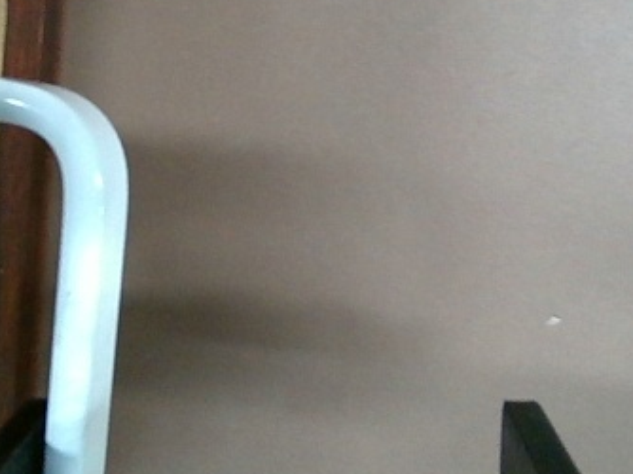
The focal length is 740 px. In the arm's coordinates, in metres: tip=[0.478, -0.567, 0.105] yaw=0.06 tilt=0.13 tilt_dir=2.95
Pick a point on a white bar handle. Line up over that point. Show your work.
White bar handle: at (88, 148)
Spot straight below the gripper: (341, 309)
Error right in the picture ≈ -0.027 m
Error up in the picture ≈ 0.067 m
Picture right, in the arm's axes = (cos(yaw), sin(yaw)) = (cos(0.06), sin(0.06)) = (0.998, 0.060)
Picture up, in the arm's axes = (-sin(yaw), cos(yaw)) = (-0.060, 0.998)
Move = error right × picture right + error up × picture up = -0.027 × (0.998, 0.060) + 0.067 × (-0.060, 0.998) = (-0.031, 0.065) m
Goal = tip + move = (0.478, -0.567) + (-0.031, 0.065) = (0.447, -0.502) m
Distance to move = √((-0.031)² + 0.065²) = 0.072 m
Lined up to begin with (within 0.02 m)? 0.072 ≥ 0.02, so no
